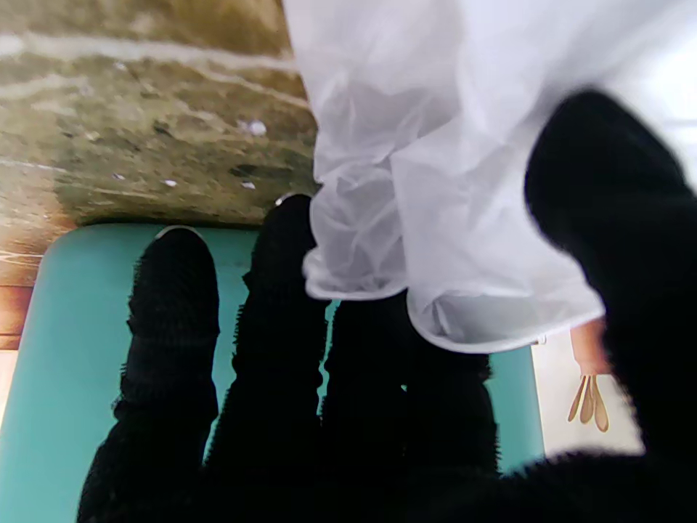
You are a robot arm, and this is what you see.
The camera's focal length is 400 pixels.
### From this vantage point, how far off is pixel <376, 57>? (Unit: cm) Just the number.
6.0

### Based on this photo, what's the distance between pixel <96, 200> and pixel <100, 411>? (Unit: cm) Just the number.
7.2

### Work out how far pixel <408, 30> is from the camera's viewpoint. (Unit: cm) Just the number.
5.5

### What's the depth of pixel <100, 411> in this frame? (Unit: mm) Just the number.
134

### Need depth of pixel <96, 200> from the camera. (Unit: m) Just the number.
0.137

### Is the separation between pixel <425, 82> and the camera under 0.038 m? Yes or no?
No.

